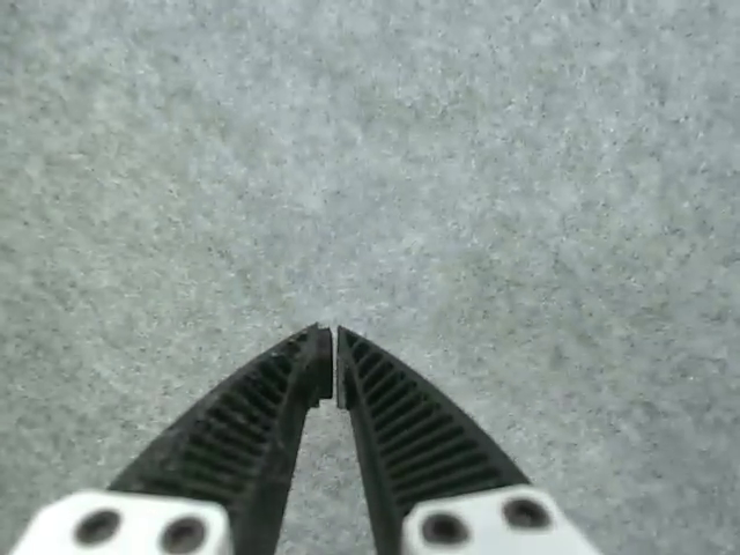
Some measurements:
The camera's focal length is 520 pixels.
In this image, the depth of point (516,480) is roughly 8.4 centimetres.
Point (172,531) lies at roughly 7.3 centimetres from the camera.
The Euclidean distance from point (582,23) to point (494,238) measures 7.5 centimetres.
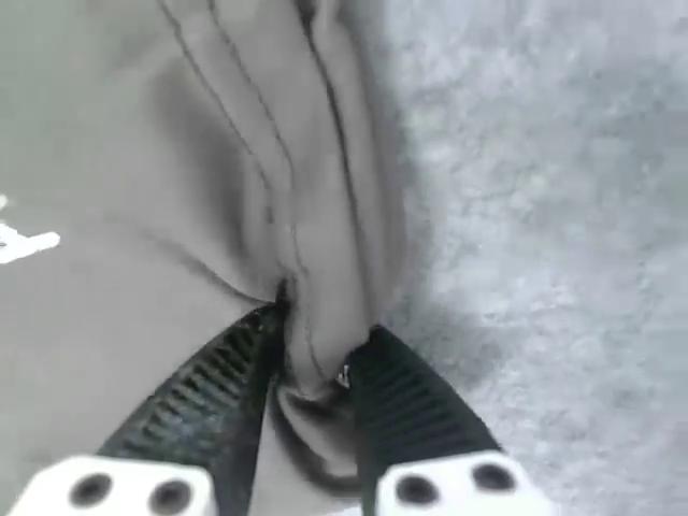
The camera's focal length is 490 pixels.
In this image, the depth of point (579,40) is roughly 9.4 centimetres.
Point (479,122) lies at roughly 10.3 centimetres from the camera.
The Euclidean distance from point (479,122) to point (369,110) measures 2.4 centimetres.
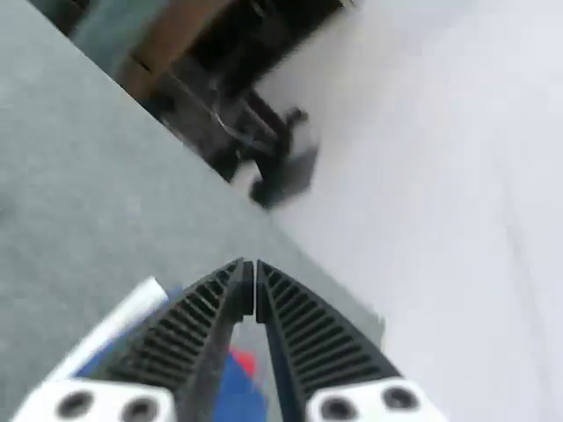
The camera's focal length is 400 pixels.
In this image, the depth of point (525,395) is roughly 53.2 centimetres.
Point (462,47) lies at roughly 98.3 centimetres from the camera.
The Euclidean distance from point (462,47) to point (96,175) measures 92.3 centimetres.
